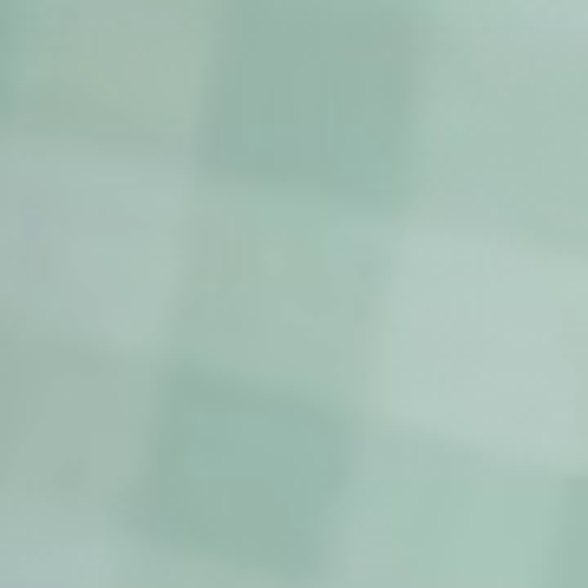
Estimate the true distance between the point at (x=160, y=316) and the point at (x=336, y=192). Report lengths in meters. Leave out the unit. 0.044
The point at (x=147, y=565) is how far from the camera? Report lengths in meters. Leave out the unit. 0.310
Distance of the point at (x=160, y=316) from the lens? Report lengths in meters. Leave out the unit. 0.304
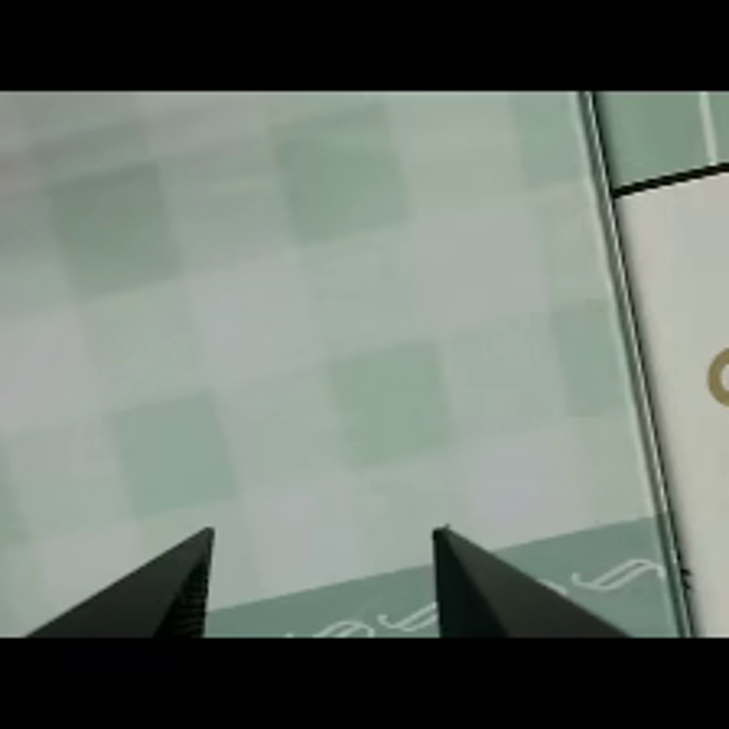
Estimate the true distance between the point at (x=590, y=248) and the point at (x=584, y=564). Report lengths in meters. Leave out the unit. 0.114
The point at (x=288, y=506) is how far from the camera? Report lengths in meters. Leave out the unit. 0.274
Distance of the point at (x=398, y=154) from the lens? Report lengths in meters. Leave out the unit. 0.254
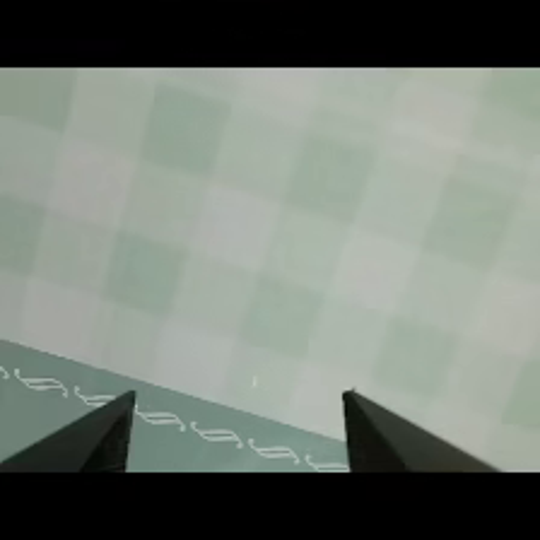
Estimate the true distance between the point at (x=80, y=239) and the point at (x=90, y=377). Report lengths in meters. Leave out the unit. 0.081
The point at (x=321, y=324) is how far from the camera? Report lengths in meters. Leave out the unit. 0.312
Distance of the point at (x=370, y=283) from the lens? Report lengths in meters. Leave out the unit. 0.305
